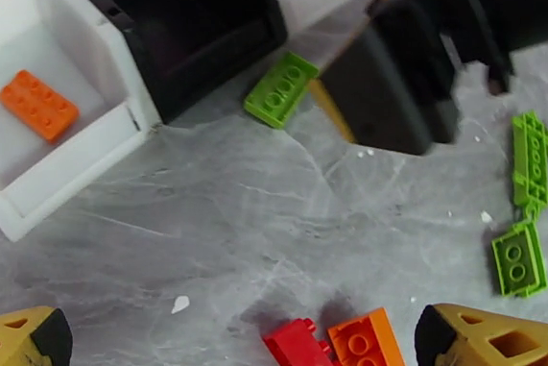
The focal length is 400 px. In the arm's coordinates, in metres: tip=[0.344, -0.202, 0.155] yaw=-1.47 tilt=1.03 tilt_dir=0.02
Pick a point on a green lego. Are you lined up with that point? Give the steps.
Green lego: pixel (274, 98)
Going straight down, the gripper lands at: (213, 346)
Offset right in the picture ~ 0.039 m
Offset up in the picture ~ 0.173 m
Picture right, in the arm's axes = (cos(yaw), sin(yaw)) = (cos(-1.47), sin(-1.47)) = (0.101, -0.995)
Picture up, in the arm's axes = (-sin(yaw), cos(yaw)) = (0.995, 0.101)
Move = offset right * picture right + offset up * picture up = 0.039 * (0.101, -0.995) + 0.173 * (0.995, 0.101) = (0.176, -0.021) m
New position = tip + move = (0.344, -0.202) + (0.176, -0.021) = (0.520, -0.223) m
Length of the move = sqrt(0.176**2 + (-0.021)**2) = 0.177 m
Lined up (within 0.02 m)? 0.177 >= 0.02, so no
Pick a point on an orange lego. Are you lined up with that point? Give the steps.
Orange lego: pixel (26, 96)
Going straight down, the gripper lands at: (213, 346)
Offset right in the picture ~ -0.146 m
Offset up in the picture ~ 0.154 m
Picture right, in the arm's axes = (cos(yaw), sin(yaw)) = (cos(-1.47), sin(-1.47)) = (0.101, -0.995)
Picture up, in the arm's axes = (-sin(yaw), cos(yaw)) = (0.995, 0.101)
Move = offset right * picture right + offset up * picture up = -0.146 * (0.101, -0.995) + 0.154 * (0.995, 0.101) = (0.138, 0.161) m
New position = tip + move = (0.344, -0.202) + (0.138, 0.161) = (0.482, -0.041) m
Length of the move = sqrt(0.138**2 + 0.161**2) = 0.212 m
Lined up (within 0.02 m)? 0.212 >= 0.02, so no
